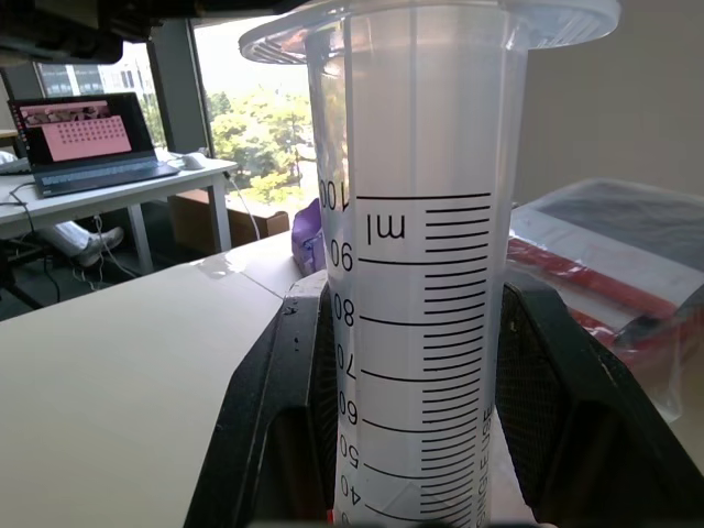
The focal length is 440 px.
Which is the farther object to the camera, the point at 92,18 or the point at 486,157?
the point at 92,18

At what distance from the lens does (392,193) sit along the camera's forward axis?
66mm

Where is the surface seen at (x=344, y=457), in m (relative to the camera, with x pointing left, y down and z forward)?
(0.001, 0.039, 0.086)

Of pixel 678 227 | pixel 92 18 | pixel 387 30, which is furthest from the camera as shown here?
pixel 678 227

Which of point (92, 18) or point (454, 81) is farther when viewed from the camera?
point (92, 18)

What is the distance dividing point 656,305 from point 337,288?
31.9 centimetres

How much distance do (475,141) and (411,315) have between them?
29mm

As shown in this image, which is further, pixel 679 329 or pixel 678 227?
pixel 678 227

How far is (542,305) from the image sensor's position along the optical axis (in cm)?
7.4

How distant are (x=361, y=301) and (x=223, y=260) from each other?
0.508m

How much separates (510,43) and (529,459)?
6.4 cm

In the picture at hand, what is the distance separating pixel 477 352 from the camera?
0.076 m

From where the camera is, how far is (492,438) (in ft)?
0.293

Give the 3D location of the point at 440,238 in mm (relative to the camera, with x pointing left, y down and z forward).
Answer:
(-14, -4, 67)

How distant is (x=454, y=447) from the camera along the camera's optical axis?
0.081 meters

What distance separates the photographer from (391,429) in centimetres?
8.0

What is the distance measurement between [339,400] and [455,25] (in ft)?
0.215

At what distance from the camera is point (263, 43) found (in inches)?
3.11

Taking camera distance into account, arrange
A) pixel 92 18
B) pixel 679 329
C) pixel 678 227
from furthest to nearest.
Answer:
pixel 678 227 > pixel 679 329 > pixel 92 18

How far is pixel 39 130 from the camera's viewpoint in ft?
3.222

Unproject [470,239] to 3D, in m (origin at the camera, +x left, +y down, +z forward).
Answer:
(-0.019, -0.003, 0.068)

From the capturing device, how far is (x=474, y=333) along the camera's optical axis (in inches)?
2.93
